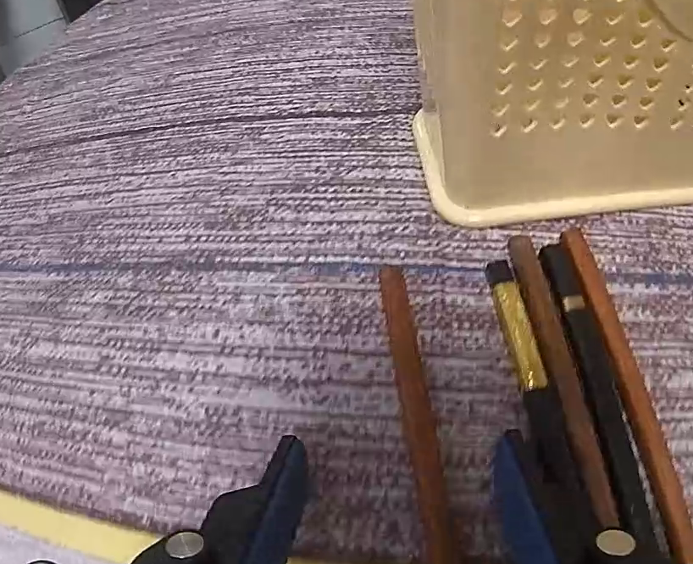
Give an estimate of the distance between pixel column 589, row 172 and pixel column 376, row 254. Answer in millimetres. 71
Find which of pixel column 607, row 363 and pixel column 560, row 202 lies farther from the camera. pixel column 560, row 202
How far apart are pixel column 593, row 318 and pixel column 560, row 202 in real space, point to point in millimetres? 42
How distant is pixel column 673, row 195 from pixel column 142, row 278 in millimetres? 184
What distance is pixel column 673, row 195 from the camera at in millimetres? 152
Please report the distance between the lens and pixel column 376, row 254. Answer in millimetres. 159
Give the depth of pixel column 142, row 278 relative to the camera. Answer in millimetres. 169
How much distance separates the camera from pixel column 593, row 318 in millimetres? 133
